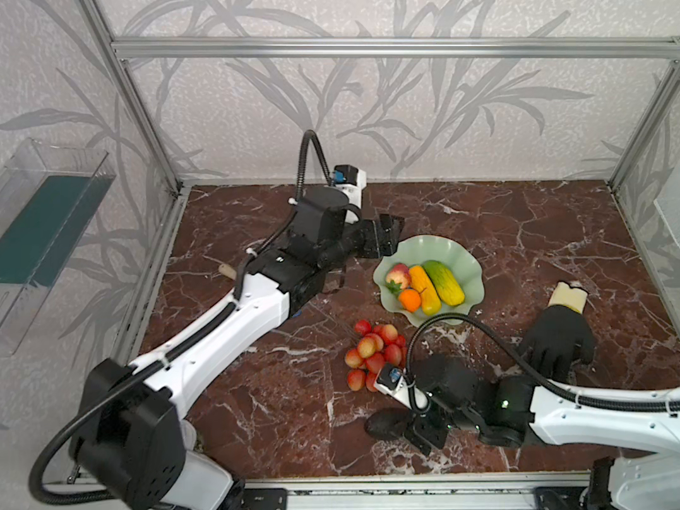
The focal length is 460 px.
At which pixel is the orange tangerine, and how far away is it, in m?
(409, 299), 0.975 m
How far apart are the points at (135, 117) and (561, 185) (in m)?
1.074
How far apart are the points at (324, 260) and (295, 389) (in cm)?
37.0
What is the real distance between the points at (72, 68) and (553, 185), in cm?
112.4
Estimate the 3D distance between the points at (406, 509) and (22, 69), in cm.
95.3
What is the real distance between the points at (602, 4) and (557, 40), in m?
0.100
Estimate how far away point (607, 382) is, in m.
0.899
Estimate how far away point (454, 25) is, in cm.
95.6
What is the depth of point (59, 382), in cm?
83.6
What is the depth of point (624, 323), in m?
0.983
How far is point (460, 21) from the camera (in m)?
0.942
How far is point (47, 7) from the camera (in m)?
0.802
